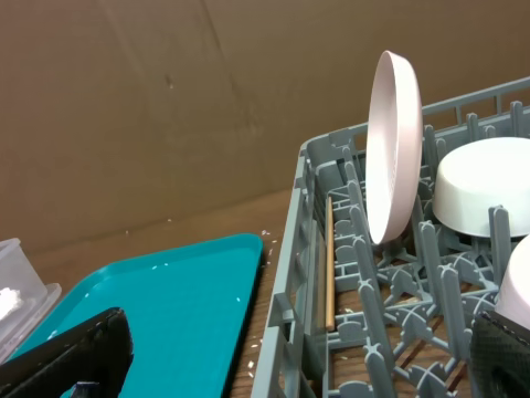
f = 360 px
Measured at the fingertips, my distance to the grey dishwasher rack at (314, 239) is 27.2 centimeters.
Only counting the approach direction, the thin wooden stick at (329, 260) is forward of the fingertip plane by 25.1 centimeters.
Centering the tool tip on the thin wooden stick at (329, 260) calls for a sideways translation of 3.1 centimeters right.
